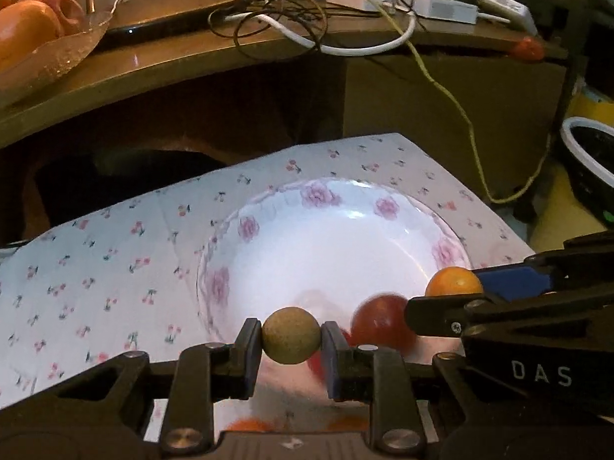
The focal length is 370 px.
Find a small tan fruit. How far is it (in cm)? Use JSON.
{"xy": [289, 331], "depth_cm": 13.8}
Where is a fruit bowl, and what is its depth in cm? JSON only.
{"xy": [49, 60], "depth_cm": 20.5}
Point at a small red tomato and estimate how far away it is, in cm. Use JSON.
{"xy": [378, 322], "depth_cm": 19.2}
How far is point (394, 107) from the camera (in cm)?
38.7
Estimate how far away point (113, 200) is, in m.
0.387
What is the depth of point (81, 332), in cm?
23.3
